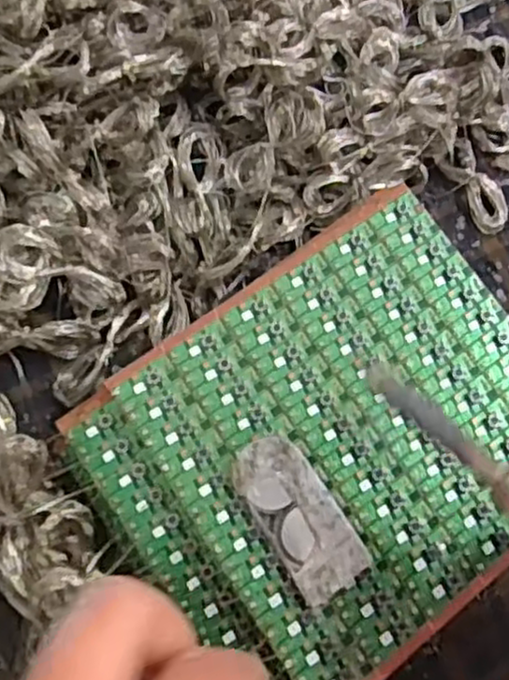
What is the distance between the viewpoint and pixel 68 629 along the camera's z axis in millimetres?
188

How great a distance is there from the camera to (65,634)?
0.187 meters

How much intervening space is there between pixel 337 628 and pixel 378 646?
1.4 cm

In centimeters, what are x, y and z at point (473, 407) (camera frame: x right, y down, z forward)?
(7.7, 2.3, 25.5)

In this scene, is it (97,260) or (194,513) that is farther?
(97,260)

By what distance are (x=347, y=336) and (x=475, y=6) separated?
172 millimetres

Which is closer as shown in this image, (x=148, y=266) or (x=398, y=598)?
(x=398, y=598)

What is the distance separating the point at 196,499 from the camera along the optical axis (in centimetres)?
25.2

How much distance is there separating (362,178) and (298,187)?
0.027m

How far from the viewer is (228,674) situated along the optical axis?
20.7cm

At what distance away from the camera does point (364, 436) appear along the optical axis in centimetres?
25.5

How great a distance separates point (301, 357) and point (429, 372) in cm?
4.6

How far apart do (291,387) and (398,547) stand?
6.2 cm

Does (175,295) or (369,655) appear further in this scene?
(175,295)

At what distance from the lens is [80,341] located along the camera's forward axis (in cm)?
29.9

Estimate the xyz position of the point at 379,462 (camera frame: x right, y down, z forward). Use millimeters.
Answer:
(43, 40, 253)

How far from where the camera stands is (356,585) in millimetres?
247

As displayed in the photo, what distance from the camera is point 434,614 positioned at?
0.245 metres

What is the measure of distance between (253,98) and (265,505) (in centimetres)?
15.3

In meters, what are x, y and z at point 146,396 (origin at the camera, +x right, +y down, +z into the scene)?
(-0.035, 0.017, 0.258)

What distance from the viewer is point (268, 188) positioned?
29.0 centimetres
